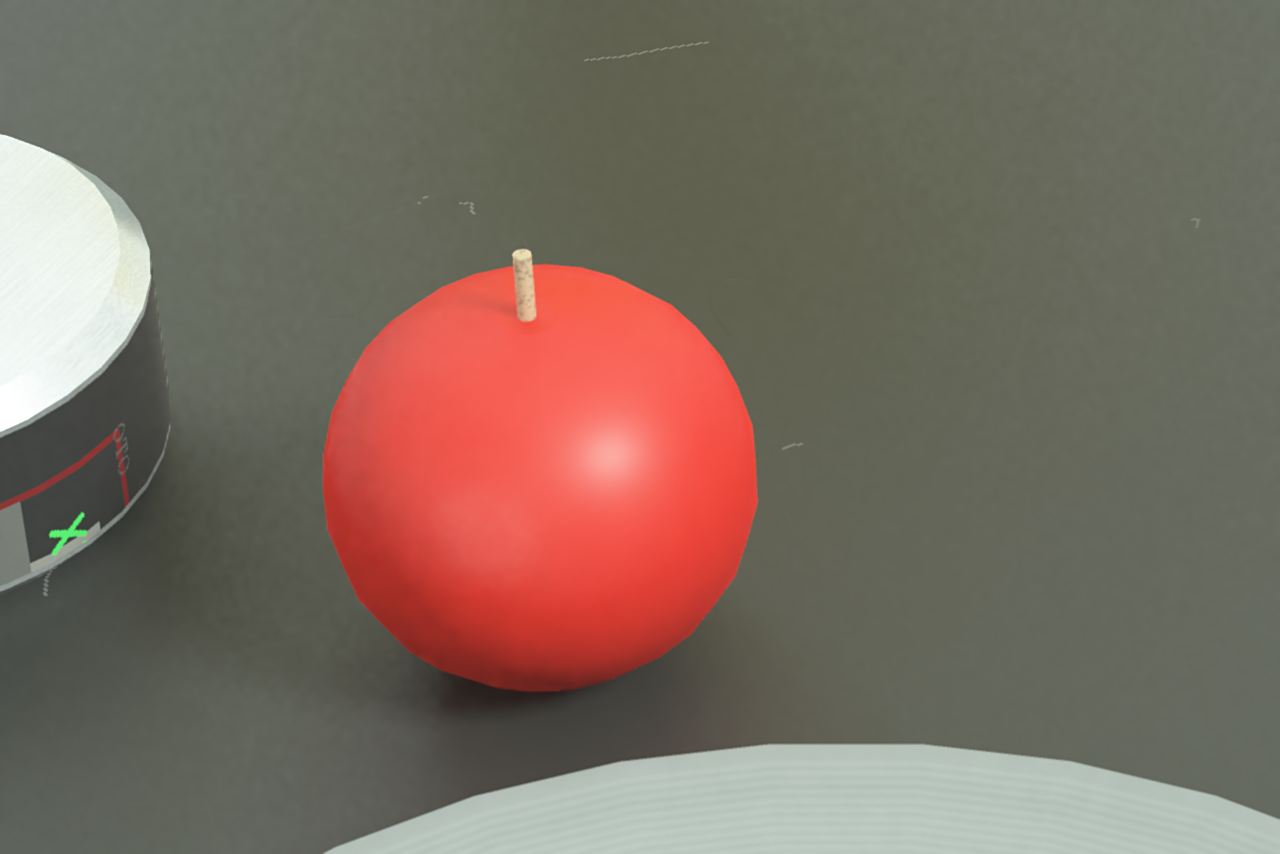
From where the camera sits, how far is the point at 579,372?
671 mm

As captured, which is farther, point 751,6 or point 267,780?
point 751,6

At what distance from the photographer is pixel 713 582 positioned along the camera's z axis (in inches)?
26.93

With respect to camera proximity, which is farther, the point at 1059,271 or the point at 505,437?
the point at 1059,271

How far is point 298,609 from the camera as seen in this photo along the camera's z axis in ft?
2.36

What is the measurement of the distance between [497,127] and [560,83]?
1.6 centimetres

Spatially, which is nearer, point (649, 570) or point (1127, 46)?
point (649, 570)

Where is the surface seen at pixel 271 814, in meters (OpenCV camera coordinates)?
(-0.050, 0.053, 0.684)

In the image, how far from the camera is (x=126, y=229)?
73.8 cm

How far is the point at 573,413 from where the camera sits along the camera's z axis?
2.192 ft

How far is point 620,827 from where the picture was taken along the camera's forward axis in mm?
651

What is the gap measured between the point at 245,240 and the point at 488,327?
124mm

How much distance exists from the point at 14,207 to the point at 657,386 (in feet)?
0.39

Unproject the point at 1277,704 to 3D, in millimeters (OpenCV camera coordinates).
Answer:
(87, 38, 692)

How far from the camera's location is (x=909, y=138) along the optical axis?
807mm

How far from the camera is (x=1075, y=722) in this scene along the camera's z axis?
0.69 m

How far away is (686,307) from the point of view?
773mm

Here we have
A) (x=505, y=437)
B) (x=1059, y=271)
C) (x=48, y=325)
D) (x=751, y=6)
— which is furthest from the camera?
(x=751, y=6)

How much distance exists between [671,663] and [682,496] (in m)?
0.04

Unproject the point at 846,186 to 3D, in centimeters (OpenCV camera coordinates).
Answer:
(3.3, -3.8, 79.7)

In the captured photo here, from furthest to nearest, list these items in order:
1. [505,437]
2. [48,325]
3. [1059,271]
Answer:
[1059,271]
[48,325]
[505,437]

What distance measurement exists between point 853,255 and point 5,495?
146 mm

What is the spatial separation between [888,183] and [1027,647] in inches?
4.59
